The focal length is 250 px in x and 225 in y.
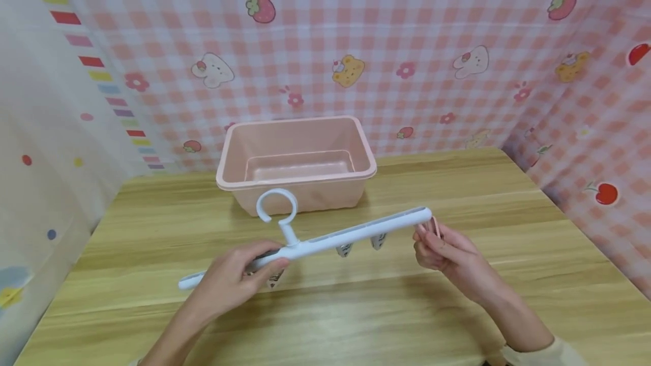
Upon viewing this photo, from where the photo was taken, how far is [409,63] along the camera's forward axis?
1.665 feet

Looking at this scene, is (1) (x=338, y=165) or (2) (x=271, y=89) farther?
(1) (x=338, y=165)

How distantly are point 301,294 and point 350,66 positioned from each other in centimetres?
48.5

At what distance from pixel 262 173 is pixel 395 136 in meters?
0.36

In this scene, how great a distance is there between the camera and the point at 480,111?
23.70 inches

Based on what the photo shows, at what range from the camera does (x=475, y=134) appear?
2.166 ft

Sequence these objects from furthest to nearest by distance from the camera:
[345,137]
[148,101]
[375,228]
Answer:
[345,137] > [148,101] > [375,228]

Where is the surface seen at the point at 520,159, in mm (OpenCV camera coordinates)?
(521, -72, 689)

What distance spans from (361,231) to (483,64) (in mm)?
470

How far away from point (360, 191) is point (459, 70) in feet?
1.13

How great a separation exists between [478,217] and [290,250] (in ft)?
1.41

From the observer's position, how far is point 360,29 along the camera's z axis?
45.2 cm

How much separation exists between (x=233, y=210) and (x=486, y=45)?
0.63m

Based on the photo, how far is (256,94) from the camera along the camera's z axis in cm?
53.0

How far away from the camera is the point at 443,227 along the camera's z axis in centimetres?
34.6

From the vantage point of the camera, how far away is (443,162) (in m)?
0.67

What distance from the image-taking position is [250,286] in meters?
0.31

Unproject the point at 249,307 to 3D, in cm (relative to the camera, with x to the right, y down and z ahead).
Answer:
(-13.0, 23.0, 42.1)

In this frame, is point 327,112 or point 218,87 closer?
point 218,87

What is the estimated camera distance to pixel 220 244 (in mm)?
513

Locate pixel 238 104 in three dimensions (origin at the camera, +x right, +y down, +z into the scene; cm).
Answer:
(-19.0, -18.6, 54.0)

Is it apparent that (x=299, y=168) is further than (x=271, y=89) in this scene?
Yes

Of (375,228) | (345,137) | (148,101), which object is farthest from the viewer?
(345,137)
